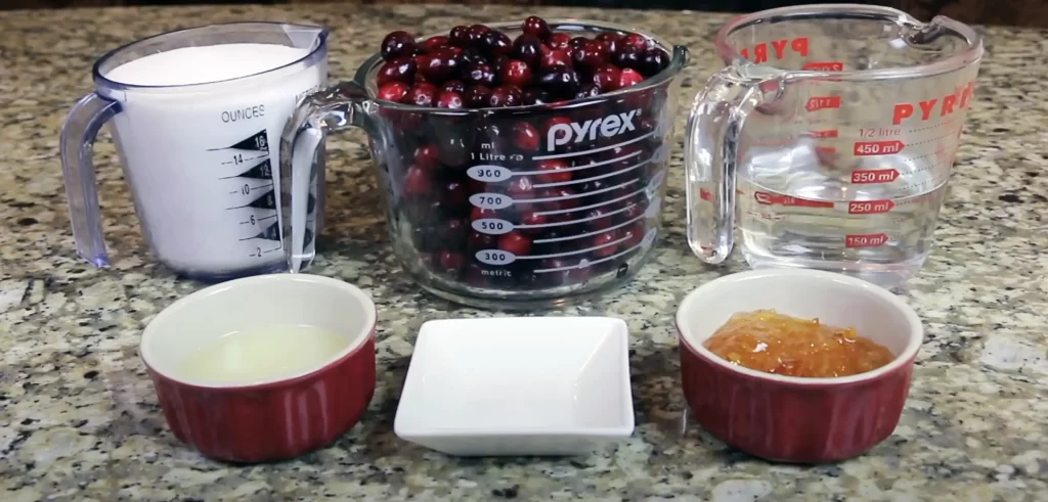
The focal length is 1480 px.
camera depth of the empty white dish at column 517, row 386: 0.642 meters
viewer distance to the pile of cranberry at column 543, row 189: 0.668 meters
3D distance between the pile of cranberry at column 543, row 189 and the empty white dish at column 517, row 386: 0.091 meters
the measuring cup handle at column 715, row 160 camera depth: 0.665 meters
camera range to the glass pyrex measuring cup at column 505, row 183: 0.665 meters
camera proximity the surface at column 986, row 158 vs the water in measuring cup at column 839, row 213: the water in measuring cup at column 839, row 213
